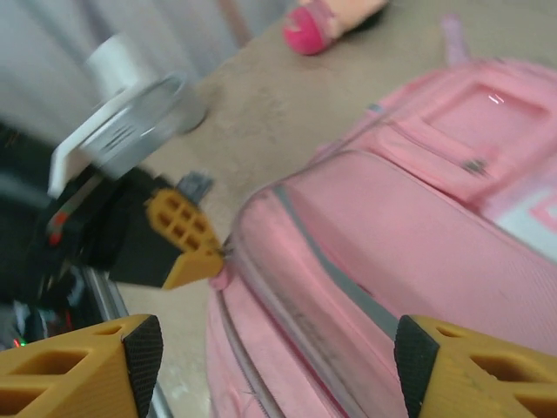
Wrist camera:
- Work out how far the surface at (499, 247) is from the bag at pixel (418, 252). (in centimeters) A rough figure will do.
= 5
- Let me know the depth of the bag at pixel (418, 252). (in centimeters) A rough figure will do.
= 25
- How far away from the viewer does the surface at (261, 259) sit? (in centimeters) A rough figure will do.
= 25
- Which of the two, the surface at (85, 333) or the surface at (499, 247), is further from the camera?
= surface at (499, 247)
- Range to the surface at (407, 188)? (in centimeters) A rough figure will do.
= 28
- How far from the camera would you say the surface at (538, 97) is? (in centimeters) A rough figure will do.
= 29
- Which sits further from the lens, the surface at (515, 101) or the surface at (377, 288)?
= surface at (515, 101)
